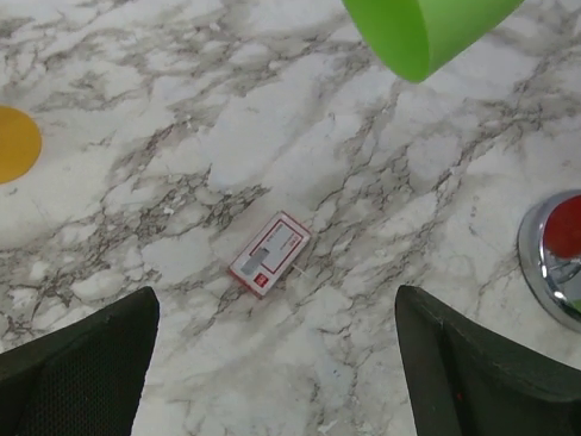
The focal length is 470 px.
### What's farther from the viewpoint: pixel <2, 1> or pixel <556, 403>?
Pixel <2, 1> is farther.

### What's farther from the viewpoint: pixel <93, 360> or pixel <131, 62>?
Pixel <131, 62> is farther.

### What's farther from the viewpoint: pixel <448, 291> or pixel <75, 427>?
Pixel <448, 291> is farther.

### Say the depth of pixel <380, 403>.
Somewhere near 0.377 m.

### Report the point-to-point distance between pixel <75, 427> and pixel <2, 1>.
I'd say 0.493 m.

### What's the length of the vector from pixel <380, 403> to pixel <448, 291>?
I get 0.120 m.

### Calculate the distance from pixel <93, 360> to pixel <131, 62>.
Around 0.409 m, point to point.

